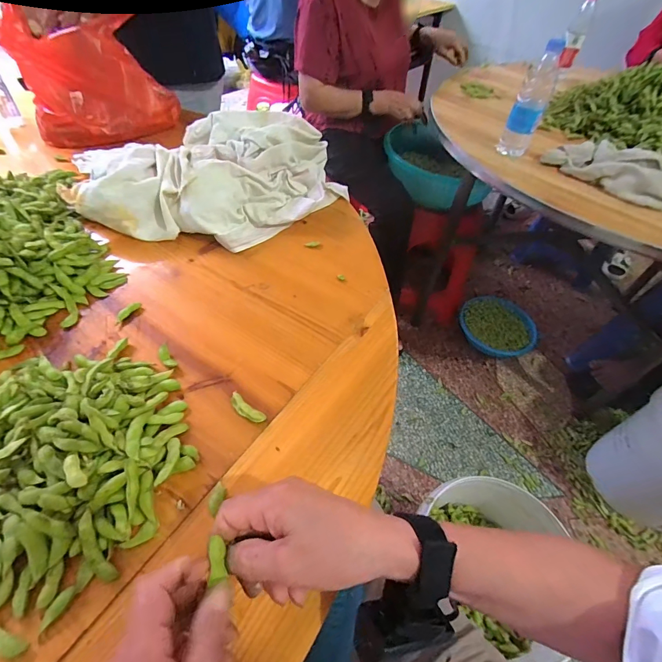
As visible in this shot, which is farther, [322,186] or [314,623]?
[322,186]

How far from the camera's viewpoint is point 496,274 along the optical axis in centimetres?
173.6

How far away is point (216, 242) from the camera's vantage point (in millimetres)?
552

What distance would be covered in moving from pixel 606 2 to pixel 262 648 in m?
2.351

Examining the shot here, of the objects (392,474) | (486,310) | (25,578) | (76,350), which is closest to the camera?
(25,578)

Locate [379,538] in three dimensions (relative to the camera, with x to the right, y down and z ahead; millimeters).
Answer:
(32, 138, 244)

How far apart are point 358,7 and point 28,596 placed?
134.0cm

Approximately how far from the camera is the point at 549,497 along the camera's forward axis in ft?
3.682

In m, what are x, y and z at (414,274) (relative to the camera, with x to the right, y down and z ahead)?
(0.303, -0.203, 1.327)

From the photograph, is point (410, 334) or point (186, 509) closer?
point (186, 509)

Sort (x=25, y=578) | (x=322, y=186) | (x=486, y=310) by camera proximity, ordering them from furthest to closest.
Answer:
(x=486, y=310) → (x=322, y=186) → (x=25, y=578)

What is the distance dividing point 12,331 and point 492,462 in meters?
1.219

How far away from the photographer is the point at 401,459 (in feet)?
3.730

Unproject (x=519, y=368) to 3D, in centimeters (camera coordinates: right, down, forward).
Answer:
(70.9, 14.3, 138.9)

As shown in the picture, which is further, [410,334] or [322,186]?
[410,334]

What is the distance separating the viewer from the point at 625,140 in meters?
0.888

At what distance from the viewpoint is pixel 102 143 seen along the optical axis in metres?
0.713

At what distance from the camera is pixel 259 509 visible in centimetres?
25.4

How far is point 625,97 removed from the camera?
3.005 ft

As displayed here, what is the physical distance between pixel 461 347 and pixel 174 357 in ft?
3.992

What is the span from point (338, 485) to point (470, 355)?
3.923 feet

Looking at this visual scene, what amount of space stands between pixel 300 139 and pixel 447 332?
39.57 inches

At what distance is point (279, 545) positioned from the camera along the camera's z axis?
240 mm
